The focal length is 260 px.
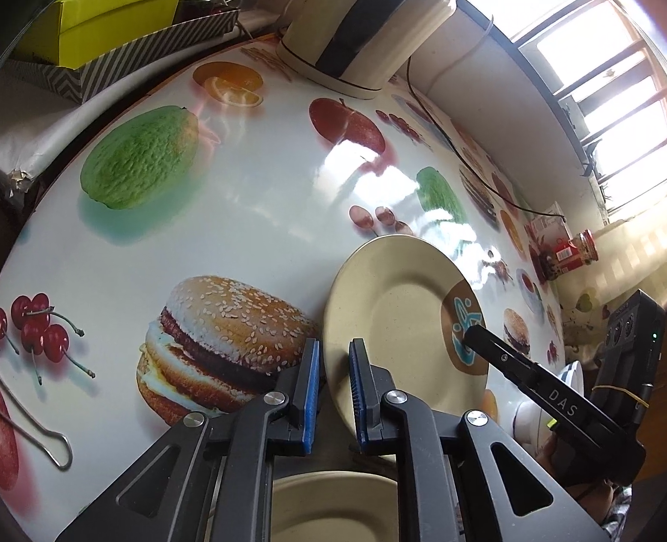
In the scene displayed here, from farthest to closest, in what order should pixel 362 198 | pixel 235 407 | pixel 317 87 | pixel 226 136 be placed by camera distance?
pixel 317 87
pixel 362 198
pixel 226 136
pixel 235 407

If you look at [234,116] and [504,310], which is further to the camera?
[504,310]

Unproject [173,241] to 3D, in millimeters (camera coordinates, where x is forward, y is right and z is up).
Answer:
(116, -82, 16)

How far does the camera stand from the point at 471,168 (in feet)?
1.159

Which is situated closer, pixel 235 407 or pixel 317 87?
pixel 235 407

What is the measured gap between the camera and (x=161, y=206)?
11.8 centimetres

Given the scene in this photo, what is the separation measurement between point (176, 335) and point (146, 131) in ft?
0.439

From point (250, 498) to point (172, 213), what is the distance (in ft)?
0.436

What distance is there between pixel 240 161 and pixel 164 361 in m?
0.125

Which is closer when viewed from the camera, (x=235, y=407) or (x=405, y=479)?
(x=405, y=479)

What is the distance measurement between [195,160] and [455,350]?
21.5 cm

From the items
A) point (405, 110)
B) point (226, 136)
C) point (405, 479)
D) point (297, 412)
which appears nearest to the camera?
point (405, 479)

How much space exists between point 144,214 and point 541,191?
0.746 metres

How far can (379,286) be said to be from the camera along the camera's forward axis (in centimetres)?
15.1

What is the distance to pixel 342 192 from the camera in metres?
0.185

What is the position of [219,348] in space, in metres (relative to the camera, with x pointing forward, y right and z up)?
(0.112, -0.054, -0.036)

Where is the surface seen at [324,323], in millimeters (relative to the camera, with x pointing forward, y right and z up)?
(122, -4, -24)

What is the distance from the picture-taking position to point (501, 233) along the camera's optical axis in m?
0.330

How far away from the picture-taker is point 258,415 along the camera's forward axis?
6.6cm

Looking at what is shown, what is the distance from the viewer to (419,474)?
4.3cm

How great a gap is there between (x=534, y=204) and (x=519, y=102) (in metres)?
0.286

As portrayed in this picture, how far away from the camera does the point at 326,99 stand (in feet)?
0.732

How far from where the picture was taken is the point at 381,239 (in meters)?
0.153
